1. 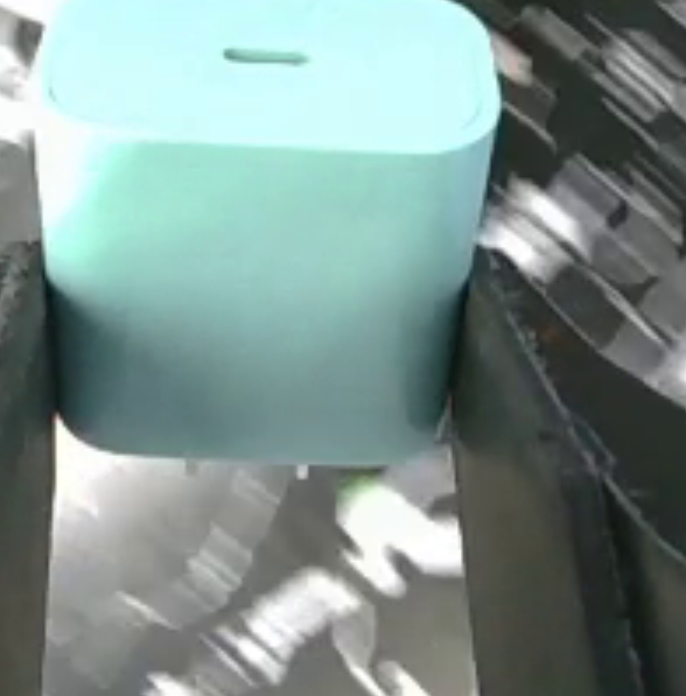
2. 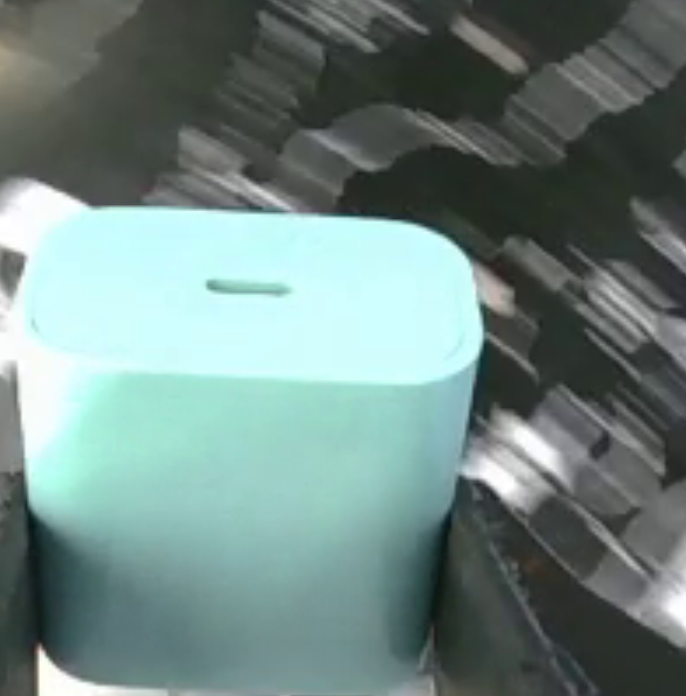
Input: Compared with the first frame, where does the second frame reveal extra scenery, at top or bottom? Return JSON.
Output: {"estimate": "top"}
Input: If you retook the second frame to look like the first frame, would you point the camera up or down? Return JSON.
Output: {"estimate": "down"}
